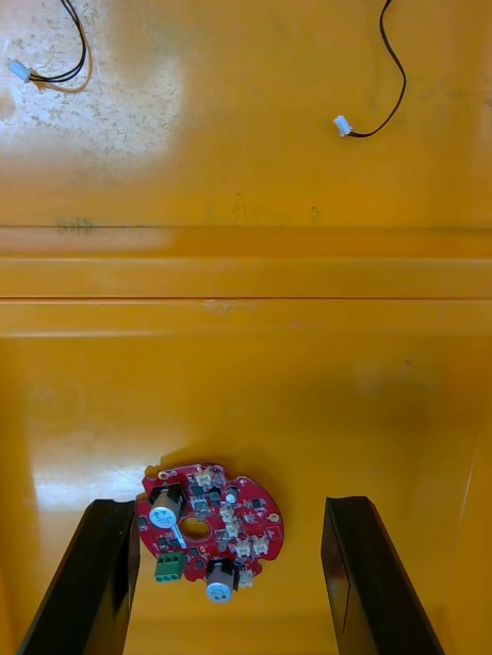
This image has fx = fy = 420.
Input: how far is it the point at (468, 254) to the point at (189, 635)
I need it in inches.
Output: 12.1
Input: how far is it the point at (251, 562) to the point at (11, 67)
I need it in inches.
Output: 11.6
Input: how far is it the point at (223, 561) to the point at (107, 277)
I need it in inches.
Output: 7.9
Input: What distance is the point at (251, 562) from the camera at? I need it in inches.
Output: 10.3
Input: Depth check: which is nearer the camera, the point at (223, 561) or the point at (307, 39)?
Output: point at (307, 39)
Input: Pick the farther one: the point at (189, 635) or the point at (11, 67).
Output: point at (189, 635)
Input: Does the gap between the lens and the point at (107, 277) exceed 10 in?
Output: no
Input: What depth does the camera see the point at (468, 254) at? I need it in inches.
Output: 6.6
